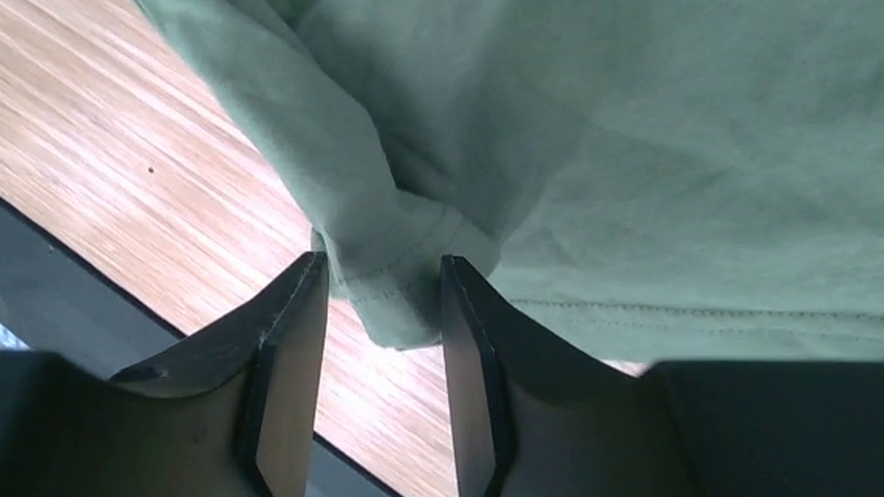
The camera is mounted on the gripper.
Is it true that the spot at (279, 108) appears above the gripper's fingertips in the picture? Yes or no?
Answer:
yes
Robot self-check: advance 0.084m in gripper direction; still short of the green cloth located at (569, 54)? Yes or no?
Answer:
no
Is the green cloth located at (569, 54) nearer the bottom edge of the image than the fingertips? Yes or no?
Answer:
no
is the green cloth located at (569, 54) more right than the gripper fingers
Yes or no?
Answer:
yes
